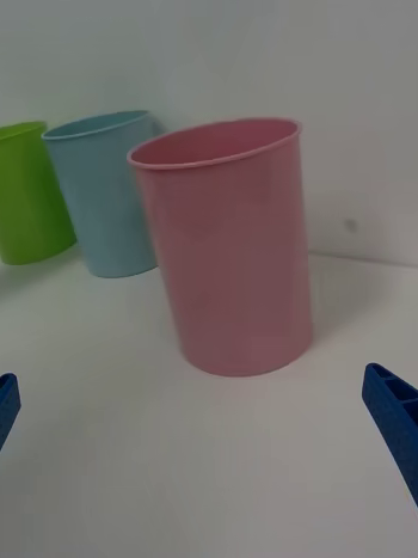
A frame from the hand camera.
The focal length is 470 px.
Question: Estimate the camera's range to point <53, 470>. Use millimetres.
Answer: 407 millimetres

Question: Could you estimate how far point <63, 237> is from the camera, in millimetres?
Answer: 783 millimetres

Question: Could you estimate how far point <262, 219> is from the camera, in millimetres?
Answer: 378 millimetres

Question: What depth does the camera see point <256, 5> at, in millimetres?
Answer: 498 millimetres

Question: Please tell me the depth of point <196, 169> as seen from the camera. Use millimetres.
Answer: 348 millimetres

